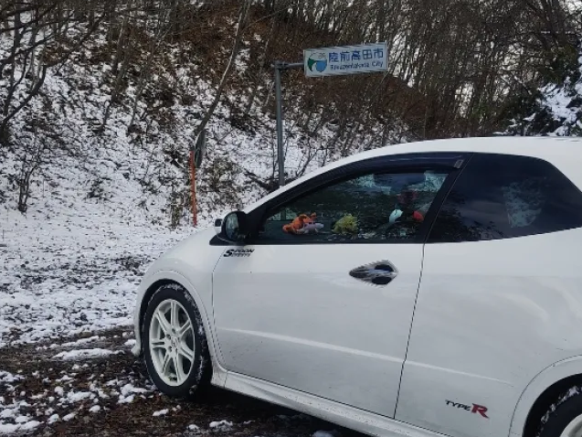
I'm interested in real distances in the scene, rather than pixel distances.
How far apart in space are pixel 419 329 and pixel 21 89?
1703 cm

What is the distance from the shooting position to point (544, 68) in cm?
1574

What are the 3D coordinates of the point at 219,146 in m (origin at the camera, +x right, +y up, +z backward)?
(-1.98, 2.05, -21.21)

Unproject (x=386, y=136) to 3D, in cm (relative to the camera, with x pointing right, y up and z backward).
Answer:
(343, 290, -2582)

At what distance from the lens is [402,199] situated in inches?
133

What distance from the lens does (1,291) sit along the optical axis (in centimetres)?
842

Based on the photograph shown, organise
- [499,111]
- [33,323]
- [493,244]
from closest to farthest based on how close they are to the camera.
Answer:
[493,244]
[33,323]
[499,111]

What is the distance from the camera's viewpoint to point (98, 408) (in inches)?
174

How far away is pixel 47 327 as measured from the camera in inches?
261

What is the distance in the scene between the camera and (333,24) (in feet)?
85.7

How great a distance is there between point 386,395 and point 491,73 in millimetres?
24599

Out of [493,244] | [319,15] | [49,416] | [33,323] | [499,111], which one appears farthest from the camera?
[319,15]

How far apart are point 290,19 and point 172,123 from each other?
7393 mm

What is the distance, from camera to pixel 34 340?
6.16 metres

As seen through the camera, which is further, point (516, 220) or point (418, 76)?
point (418, 76)

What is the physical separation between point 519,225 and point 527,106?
41.9 ft

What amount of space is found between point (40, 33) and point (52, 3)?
725cm

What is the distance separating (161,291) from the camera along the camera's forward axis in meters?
4.61

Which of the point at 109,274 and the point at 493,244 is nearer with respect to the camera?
the point at 493,244

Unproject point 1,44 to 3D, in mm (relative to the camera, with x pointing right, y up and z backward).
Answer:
(-7168, 4358, -18960)

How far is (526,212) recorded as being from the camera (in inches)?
113

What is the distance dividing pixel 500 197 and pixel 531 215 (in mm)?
184
